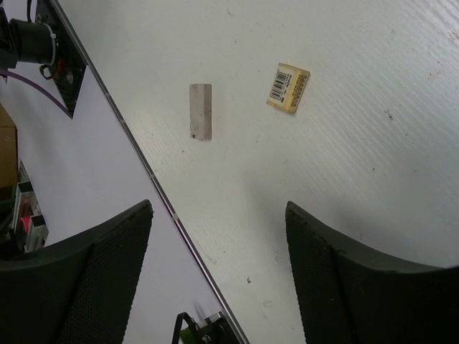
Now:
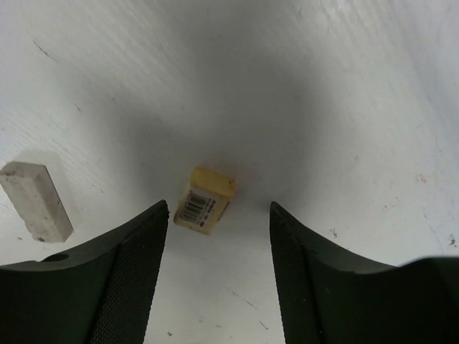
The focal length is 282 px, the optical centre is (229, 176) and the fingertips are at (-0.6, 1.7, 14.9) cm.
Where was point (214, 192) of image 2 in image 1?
[291, 68]
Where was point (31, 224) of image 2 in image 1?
[193, 122]
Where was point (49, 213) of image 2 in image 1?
[203, 111]
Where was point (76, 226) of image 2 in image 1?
[213, 135]
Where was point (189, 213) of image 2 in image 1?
[276, 90]
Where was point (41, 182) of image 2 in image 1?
[206, 89]
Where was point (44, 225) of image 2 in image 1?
[198, 121]
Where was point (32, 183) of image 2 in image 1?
[203, 87]
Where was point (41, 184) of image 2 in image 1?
[206, 90]
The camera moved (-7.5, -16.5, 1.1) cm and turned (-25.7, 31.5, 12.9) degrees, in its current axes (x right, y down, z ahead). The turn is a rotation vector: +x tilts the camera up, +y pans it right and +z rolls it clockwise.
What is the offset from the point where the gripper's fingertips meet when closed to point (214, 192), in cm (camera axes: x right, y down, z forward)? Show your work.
Match in image 1: (291, 68)
Lens distortion: small
Without the rotation = (291, 68) rotated by (25.7, -31.5, -12.9) degrees = (63, -138)
Disparity in y = -138 − 192 = -330 px
Pixels from centre = -138 − 176 = -314 px
Depth = (focal length × move down − pixels from centre × move ahead) / disparity = (282 × (-16.5) − (-314) × 1.1) / (-330) = (-4653 − (-345.4)) / (-330) = -4307.6 / (-330) = 13.1 cm
Right of the camera = (x − centre x) × depth / focal length = (214 − 229) × 13.1 / 282 = -0.7 cm
Down from the camera = (y − centre y) × depth / focal length = (192 − 176) × 13.1 / 282 = 0.7 cm
Offset = (right, down, depth) − fingertips = (-0.7, 0.7, 13.1) − (-0.6, 1.7, 14.9) = (-0.1, -1.0, -1.8) cm
Would closing now pinch that exact spot? no
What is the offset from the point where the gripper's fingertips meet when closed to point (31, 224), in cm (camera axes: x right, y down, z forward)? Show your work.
Match in image 1: (193, 122)
Lens distortion: small
Without the rotation = (193, 122) rotated by (25.7, -31.5, -12.9) degrees = (-80, -43)
Disparity in y = -43 − 224 = -267 px
Pixels from centre = -43 − 176 = -219 px
Depth = (focal length × move down − pixels from centre × move ahead) / disparity = (282 × (-16.5) − (-219) × 1.1) / (-267) = (-4653 − (-240.9)) / (-267) = -4412.1 / (-267) = 16.5 cm
Right of the camera = (x − centre x) × depth / focal length = (31 − 229) × 16.5 / 282 = -11.6 cm
Down from the camera = (y − centre y) × depth / focal length = (224 − 176) × 16.5 / 282 = 2.8 cm
Offset = (right, down, depth) − fingertips = (-11.6, 2.8, 16.5) − (-0.6, 1.7, 14.9) = (-11.0, 1.1, 1.6) cm
Would closing now pinch that exact spot? no
